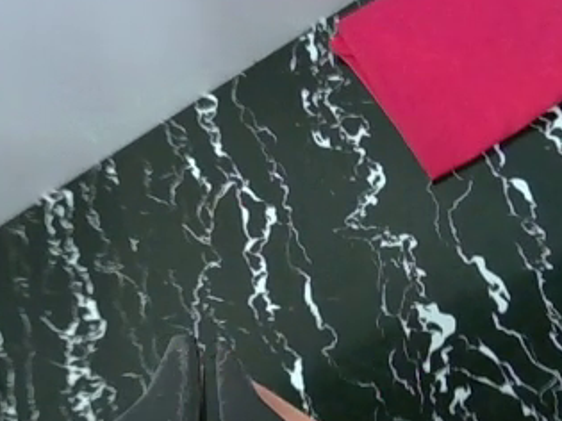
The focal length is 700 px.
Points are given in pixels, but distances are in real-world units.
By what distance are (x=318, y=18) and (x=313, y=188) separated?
19.7cm

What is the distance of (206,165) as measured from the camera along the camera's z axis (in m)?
0.743

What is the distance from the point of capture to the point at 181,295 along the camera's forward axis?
2.251 feet

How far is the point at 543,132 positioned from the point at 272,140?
9.95 inches

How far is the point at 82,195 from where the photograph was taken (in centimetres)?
80.2

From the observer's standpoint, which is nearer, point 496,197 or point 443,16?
point 496,197

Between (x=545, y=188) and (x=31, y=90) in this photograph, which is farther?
(x=31, y=90)

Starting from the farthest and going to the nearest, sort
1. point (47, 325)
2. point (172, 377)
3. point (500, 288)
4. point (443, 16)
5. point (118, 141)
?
1. point (118, 141)
2. point (47, 325)
3. point (443, 16)
4. point (500, 288)
5. point (172, 377)

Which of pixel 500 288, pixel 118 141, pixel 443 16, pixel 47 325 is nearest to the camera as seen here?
pixel 500 288

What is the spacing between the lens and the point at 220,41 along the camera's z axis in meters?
0.737

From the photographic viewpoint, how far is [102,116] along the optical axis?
0.761 m

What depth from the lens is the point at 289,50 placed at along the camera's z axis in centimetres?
76.2

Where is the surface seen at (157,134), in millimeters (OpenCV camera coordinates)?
(-140, -85, 791)

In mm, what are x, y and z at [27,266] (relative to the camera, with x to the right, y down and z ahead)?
(-296, 65, 789)

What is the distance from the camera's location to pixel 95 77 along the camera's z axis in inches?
28.13

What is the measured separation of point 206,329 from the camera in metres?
0.658

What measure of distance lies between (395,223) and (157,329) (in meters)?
0.251

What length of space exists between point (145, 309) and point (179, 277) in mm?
48

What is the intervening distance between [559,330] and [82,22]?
490 millimetres

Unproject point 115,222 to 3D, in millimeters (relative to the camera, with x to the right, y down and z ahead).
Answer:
(-184, 13, 762)

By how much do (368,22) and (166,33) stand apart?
0.199 meters

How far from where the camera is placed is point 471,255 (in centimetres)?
58.6

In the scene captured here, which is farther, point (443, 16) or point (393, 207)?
point (443, 16)
